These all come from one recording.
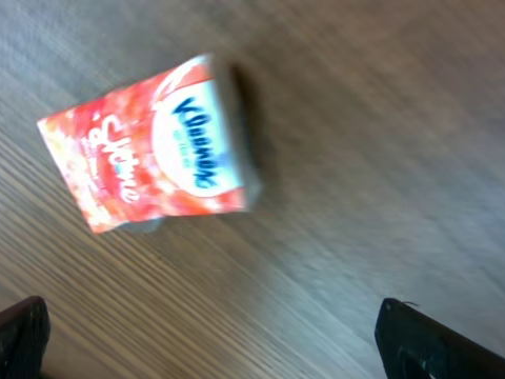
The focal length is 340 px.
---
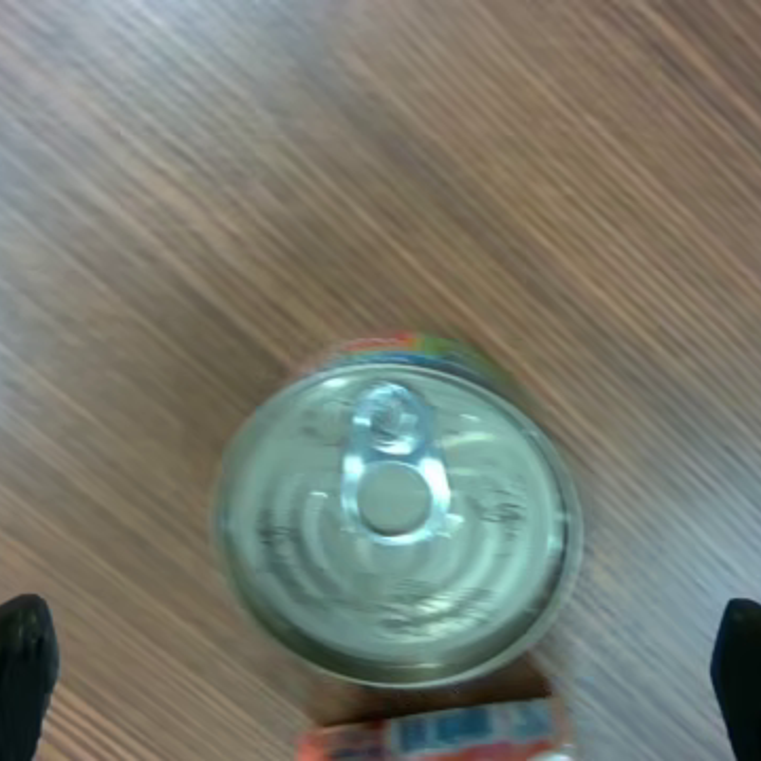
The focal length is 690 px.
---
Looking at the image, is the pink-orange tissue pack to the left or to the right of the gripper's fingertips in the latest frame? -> right
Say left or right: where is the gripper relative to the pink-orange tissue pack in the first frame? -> right
